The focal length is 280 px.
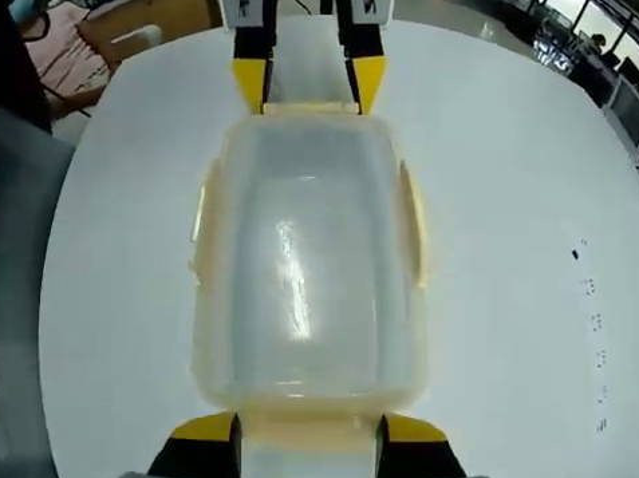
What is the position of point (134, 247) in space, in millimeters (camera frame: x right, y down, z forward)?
(-161, 2, 208)

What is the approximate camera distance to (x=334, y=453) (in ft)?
0.50

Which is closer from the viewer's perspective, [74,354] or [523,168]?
[74,354]

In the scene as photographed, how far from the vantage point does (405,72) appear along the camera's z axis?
0.32m

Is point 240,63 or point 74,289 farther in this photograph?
point 74,289

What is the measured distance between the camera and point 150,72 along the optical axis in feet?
1.07

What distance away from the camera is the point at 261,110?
6.96 inches

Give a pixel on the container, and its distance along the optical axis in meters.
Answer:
(304, 257), 0.191 meters

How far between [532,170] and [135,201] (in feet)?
1.45

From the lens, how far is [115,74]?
0.34 m

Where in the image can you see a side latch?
[414, 224]

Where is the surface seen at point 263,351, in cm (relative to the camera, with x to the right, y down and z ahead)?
(-3.5, 6.9, 16.2)

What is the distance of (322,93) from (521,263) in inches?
10.61

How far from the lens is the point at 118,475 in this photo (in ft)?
0.41

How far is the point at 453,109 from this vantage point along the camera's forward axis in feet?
0.97

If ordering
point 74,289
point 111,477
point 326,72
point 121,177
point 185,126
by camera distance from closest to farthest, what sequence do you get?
point 111,477, point 74,289, point 121,177, point 185,126, point 326,72

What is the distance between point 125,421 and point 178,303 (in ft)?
0.37

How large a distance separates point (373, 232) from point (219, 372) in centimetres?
14.5

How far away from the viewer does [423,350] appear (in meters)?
0.18
